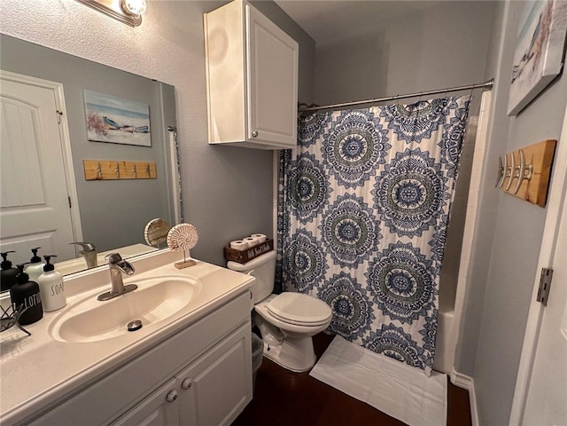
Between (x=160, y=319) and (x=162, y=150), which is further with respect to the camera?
(x=162, y=150)

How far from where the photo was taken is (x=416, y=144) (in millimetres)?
1592

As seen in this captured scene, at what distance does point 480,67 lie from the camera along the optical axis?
1792 mm

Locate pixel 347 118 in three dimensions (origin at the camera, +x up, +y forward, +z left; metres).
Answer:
(0.65, 1.78, -0.44)

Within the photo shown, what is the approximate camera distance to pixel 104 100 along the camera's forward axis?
107 cm

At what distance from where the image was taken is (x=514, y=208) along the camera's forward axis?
101cm

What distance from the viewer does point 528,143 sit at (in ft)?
2.98

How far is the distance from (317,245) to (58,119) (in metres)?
1.66

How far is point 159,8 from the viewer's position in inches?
47.3

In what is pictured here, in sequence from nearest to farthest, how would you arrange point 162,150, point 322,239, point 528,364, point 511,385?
point 528,364 < point 511,385 < point 162,150 < point 322,239

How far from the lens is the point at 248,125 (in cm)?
135

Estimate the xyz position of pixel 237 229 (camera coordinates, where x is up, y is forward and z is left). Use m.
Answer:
(-0.12, 1.82, 0.32)

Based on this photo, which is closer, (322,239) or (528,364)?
(528,364)

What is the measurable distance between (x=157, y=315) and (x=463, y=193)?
2042mm

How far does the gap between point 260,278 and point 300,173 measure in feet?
2.80

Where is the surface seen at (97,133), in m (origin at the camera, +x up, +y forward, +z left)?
(0.33, 1.05, 0.76)

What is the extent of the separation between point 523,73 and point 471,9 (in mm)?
1275

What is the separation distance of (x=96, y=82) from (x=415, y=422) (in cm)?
224

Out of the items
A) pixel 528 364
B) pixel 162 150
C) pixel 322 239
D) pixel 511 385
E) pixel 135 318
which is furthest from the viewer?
pixel 322 239

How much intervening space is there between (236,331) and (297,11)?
218cm

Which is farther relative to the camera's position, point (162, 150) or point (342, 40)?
point (342, 40)

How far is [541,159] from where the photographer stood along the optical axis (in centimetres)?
68

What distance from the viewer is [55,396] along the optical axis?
22.9 inches
